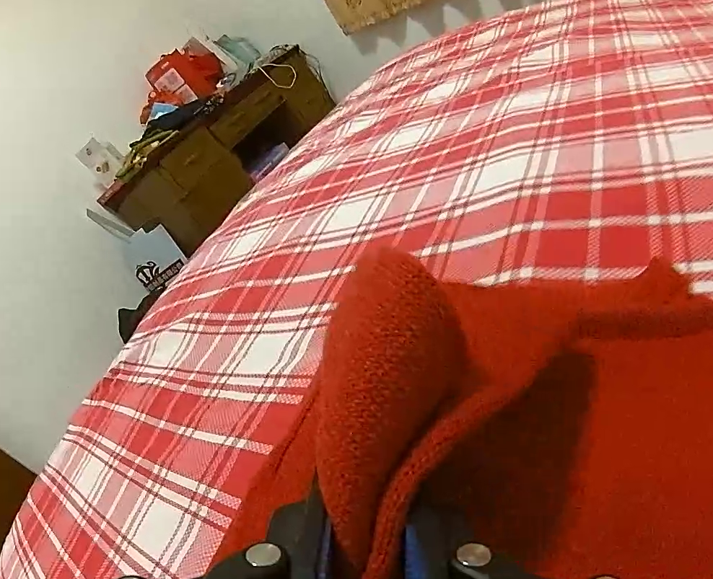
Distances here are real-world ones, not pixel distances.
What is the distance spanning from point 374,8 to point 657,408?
2.14 m

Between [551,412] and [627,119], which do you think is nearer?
[551,412]

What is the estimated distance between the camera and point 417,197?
0.39m

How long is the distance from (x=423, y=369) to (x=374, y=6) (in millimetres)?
2153

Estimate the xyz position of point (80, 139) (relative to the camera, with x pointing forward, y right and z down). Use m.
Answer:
(1.783, -1.330, -0.783)

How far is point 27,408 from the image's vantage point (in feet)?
4.95

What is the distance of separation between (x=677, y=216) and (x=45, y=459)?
7.236 feet

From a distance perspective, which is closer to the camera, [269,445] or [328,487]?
[328,487]

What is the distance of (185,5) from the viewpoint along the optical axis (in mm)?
2145

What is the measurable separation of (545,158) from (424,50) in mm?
825

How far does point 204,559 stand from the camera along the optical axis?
0.712ft

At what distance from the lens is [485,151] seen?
1.246ft

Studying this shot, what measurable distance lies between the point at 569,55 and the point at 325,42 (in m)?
1.94

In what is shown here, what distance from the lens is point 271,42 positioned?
2191mm

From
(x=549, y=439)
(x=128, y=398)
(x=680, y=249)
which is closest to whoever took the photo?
(x=549, y=439)

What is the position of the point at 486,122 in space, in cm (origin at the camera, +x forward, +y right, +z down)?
(43.3, 13.5, -17.9)

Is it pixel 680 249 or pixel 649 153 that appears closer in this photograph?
pixel 680 249

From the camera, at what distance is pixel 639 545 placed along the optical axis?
0.10m

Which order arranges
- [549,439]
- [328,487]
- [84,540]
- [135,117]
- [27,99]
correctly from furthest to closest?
1. [135,117]
2. [27,99]
3. [84,540]
4. [549,439]
5. [328,487]

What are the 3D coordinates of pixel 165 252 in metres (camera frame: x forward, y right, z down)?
(1.858, -0.848, -0.184)

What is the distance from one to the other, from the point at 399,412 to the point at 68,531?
42.1cm

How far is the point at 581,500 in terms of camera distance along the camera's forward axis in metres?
0.12

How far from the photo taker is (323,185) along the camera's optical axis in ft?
1.76
